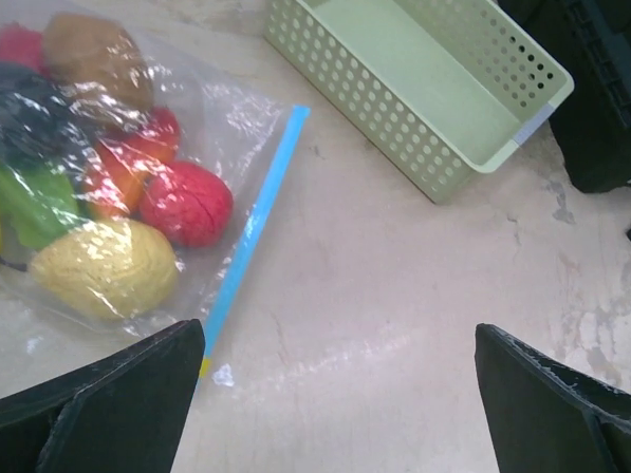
Trimming the picture from its right side, which would disappear sooner: the blue strip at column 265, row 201 or the yellow fruit at column 106, row 268?
the blue strip
Suppose a light puff of air blows the yellow fruit at column 106, row 268 slightly toward the camera's left. Do the yellow fruit at column 106, row 268 and the blue strip end up closer together or further apart?
further apart
